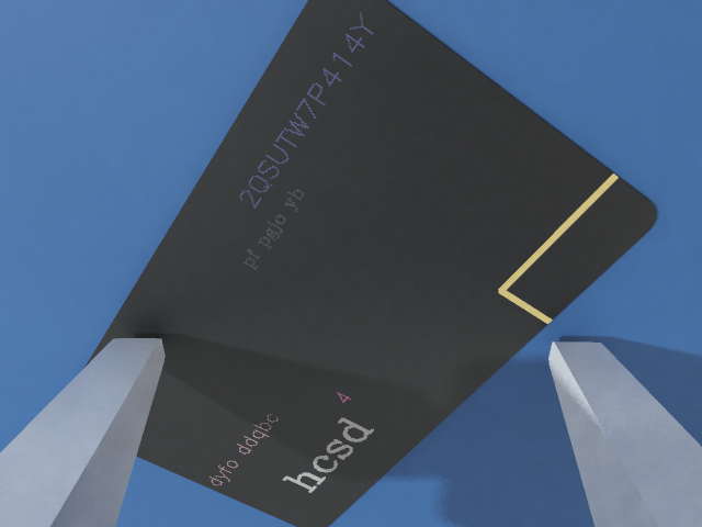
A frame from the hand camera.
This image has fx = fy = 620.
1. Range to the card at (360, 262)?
Around 8.8 cm.
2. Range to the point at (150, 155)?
Around 8.1 cm.
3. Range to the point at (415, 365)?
Around 9.8 cm.
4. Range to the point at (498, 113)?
Around 7.7 cm.
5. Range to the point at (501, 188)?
Around 8.2 cm.
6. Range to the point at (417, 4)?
Around 7.1 cm.
